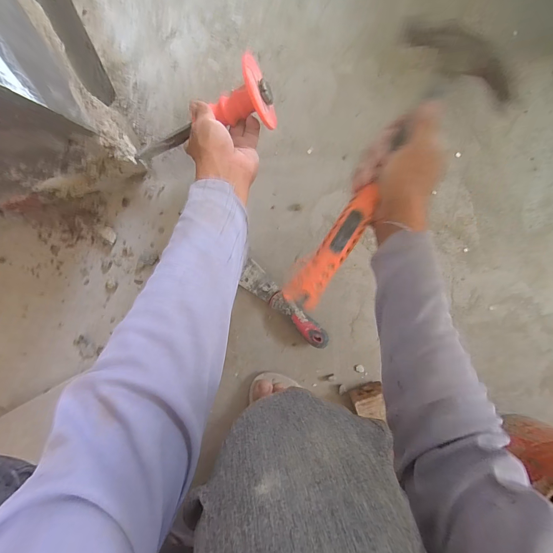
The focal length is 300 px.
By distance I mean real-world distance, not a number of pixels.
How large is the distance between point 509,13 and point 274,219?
0.43 meters

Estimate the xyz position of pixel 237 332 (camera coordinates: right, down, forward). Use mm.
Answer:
(-64, 91, 486)

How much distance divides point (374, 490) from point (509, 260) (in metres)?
0.47

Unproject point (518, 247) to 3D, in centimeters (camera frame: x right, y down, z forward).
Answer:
(37.6, -4.5, 46.3)

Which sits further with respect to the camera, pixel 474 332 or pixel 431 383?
pixel 474 332

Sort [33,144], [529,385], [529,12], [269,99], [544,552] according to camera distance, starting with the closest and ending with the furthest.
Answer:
[544,552]
[33,144]
[269,99]
[529,12]
[529,385]

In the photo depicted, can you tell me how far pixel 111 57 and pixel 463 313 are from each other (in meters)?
0.65

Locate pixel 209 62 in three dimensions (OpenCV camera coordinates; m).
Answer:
(-0.095, -0.302, 0.421)

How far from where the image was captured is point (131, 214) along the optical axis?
0.46m

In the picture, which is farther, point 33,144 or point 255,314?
point 255,314

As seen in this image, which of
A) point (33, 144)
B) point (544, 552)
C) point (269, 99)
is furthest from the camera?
point (269, 99)

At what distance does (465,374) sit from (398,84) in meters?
0.39

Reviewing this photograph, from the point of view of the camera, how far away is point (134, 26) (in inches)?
16.28

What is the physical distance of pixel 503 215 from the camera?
1.496ft

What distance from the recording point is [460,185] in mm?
448

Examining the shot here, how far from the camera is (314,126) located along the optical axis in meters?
0.44

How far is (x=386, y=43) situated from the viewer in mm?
414

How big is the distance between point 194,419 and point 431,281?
0.23 meters

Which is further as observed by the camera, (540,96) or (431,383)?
(540,96)

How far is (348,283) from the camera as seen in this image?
47.3cm

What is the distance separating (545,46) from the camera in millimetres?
414

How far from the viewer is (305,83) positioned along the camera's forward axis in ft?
1.40

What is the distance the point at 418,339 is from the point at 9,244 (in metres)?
0.58
